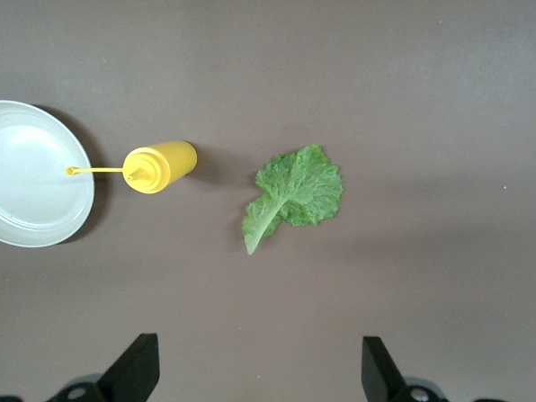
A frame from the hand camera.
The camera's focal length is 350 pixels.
how far is the hand from the leaf at the finger tips
Answer in cm. Answer in JSON.
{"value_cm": 33.6}
